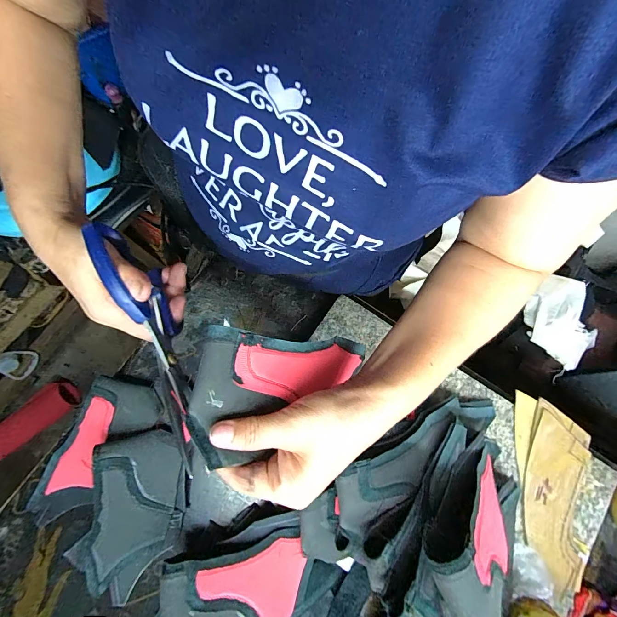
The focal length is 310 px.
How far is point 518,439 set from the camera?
383 millimetres

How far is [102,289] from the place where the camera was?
23.2cm

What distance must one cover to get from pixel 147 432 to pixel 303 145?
0.357m

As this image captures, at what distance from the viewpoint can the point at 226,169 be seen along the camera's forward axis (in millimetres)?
223

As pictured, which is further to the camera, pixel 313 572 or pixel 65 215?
pixel 313 572

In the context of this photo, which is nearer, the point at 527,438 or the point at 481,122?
the point at 481,122

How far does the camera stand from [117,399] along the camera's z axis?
15.06 inches

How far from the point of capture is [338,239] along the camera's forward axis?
229mm

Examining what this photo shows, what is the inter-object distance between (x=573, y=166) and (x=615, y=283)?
757 millimetres

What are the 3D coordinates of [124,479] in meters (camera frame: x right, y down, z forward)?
(-0.207, 0.192, 0.347)

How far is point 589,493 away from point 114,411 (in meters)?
0.582

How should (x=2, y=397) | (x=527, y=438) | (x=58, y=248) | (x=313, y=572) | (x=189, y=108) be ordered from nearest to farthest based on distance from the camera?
(x=189, y=108) < (x=58, y=248) < (x=313, y=572) < (x=527, y=438) < (x=2, y=397)

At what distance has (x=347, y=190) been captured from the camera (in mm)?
200

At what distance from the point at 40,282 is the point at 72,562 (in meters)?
0.470

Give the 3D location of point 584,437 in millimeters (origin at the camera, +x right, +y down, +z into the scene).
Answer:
(341, 159, 382)

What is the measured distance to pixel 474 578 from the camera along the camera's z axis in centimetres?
22.7

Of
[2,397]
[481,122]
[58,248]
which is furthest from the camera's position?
[2,397]

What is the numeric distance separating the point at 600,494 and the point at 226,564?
1.438ft

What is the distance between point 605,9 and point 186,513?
0.511 m

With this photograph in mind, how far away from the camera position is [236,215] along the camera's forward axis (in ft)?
0.961

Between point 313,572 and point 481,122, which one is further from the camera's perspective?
point 313,572

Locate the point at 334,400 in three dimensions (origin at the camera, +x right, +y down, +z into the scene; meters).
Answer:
(0.018, 0.063, 0.210)

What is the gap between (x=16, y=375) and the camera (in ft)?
2.942
